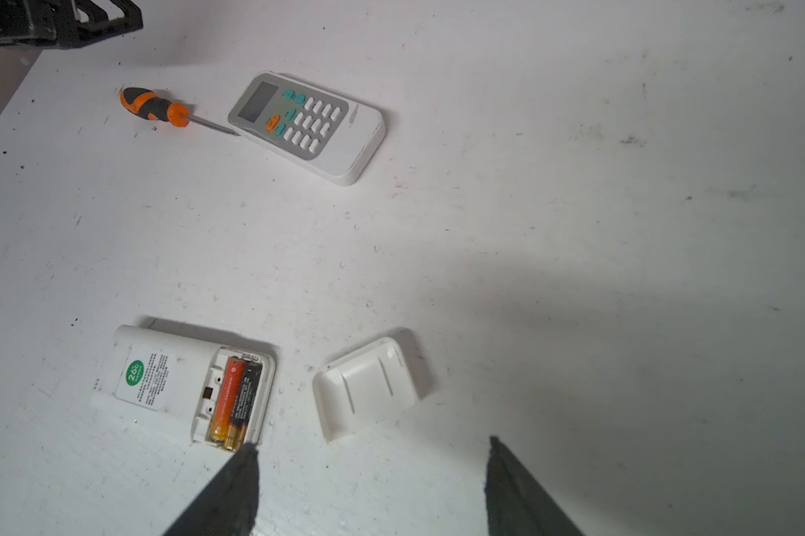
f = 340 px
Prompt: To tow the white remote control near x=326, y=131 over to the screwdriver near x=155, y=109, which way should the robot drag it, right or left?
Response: left

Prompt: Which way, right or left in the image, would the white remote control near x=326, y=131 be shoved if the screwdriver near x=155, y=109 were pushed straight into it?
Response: right

